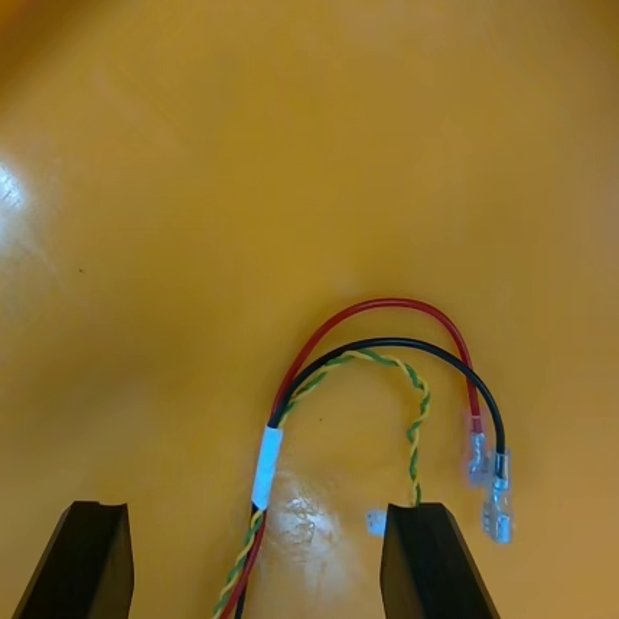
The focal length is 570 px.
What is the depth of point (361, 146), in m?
0.124
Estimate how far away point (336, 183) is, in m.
0.127
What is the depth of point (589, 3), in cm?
11.6
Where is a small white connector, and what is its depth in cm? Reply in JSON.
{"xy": [497, 514], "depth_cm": 14.1}
